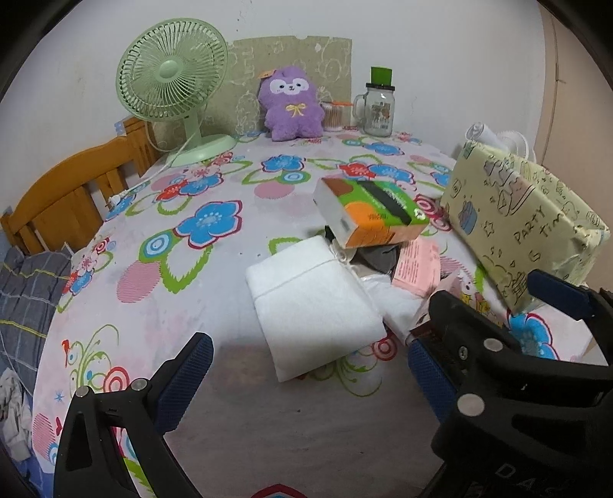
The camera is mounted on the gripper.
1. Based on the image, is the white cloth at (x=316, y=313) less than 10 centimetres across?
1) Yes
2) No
1
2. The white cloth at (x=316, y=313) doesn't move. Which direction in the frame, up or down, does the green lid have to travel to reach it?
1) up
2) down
2
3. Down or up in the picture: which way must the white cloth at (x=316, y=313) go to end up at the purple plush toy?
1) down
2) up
2
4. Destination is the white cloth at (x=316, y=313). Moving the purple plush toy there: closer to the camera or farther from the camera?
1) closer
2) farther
1
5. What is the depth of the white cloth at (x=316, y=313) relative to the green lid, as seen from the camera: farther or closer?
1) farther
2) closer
2
